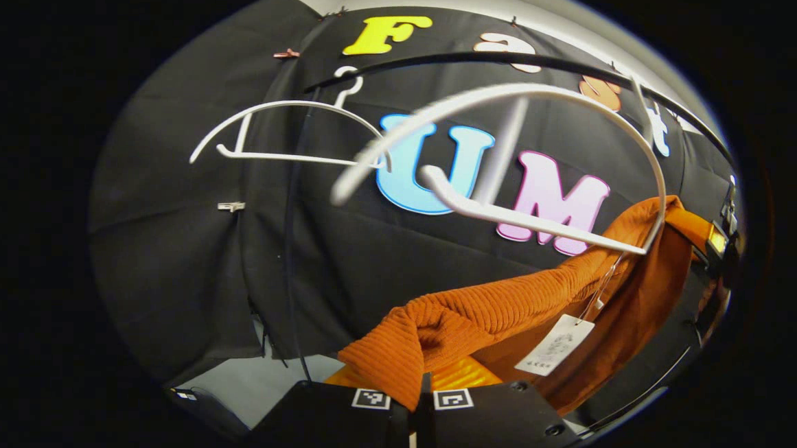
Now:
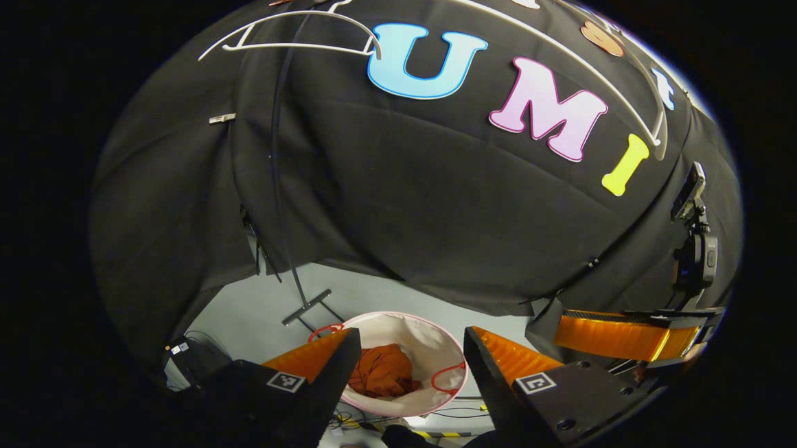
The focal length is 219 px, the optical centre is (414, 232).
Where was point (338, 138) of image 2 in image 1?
[349, 250]
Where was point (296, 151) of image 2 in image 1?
[306, 256]
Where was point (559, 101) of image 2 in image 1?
[564, 196]
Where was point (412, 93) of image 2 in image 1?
[423, 208]
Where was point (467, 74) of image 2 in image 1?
[475, 181]
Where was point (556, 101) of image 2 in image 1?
[560, 198]
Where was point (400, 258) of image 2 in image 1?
hidden
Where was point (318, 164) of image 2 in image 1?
[328, 272]
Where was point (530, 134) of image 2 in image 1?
[537, 240]
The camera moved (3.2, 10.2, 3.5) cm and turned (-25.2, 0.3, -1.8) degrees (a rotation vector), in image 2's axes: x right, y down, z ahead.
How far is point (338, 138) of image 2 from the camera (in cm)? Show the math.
Match in image 1: (349, 250)
Lens distortion: too large to triangulate
Estimated depth ~ 62.6 cm
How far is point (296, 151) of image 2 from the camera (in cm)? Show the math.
Match in image 1: (306, 256)
Lens distortion: too large to triangulate
Estimated depth ~ 67.4 cm
